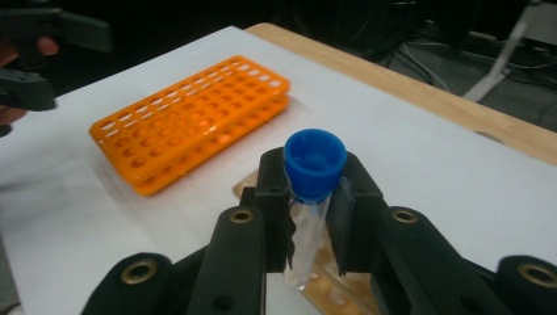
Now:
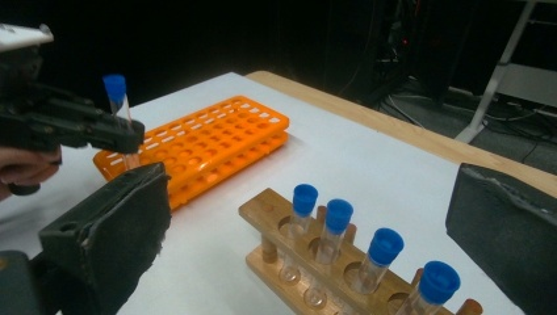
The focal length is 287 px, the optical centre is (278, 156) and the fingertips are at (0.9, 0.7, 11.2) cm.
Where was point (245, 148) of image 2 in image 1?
[243, 116]
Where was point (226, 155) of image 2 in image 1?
[225, 124]
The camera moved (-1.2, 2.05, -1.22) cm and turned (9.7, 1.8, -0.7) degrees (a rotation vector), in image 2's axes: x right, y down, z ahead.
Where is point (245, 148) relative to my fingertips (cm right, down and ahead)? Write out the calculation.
Match in image 1: (243, 116)
Lens distortion: small
Without the rotation = (243, 116) rotated by (-9.7, -1.8, 0.7) degrees = (234, 164)
Disparity in y = 164 − 148 = 16 px
Pixels from centre = 164 − 156 = 8 px
Depth = (focal length × move down − pixels from centre × move ahead) / disparity = (287 × 2.05 − 8 × (-1.22)) / 16 = (588.35 − (-9.76)) / 16 = 598.11 / 16 = 37.4 cm
Right of the camera = (x − centre x) × depth / focal length = (245 − 278) × 37.4 / 287 = -4.3 cm
Down from the camera = (y − centre y) × depth / focal length = (148 − 156) × 37.4 / 287 = -1.0 cm
From the fingertips = (right, down, depth) − fingertips = (-4.3, -1.0, 37.4) − (0.9, 0.7, 11.2) = (-5.2, -1.7, 26.2) cm
Would the fingertips close on that exact spot? no
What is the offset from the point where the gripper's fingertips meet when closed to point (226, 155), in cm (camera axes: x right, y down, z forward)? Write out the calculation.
Match in image 1: (225, 124)
Lens distortion: small
Without the rotation = (225, 124) rotated by (-9.7, -1.8, 0.7) degrees = (216, 172)
Disparity in y = 172 − 155 = 17 px
Pixels from centre = 172 − 156 = 16 px
Depth = (focal length × move down − pixels from centre × move ahead) / disparity = (287 × 2.05 − 16 × (-1.22)) / 17 = (588.35 − (-19.52)) / 17 = 607.87 / 17 = 35.8 cm
Right of the camera = (x − centre x) × depth / focal length = (226 − 278) × 35.8 / 287 = -6.5 cm
Down from the camera = (y − centre y) × depth / focal length = (155 − 156) × 35.8 / 287 = -0.1 cm
From the fingertips = (right, down, depth) − fingertips = (-6.5, -0.1, 35.8) − (0.9, 0.7, 11.2) = (-7.4, -0.8, 24.6) cm
Would the fingertips close on that exact spot? no
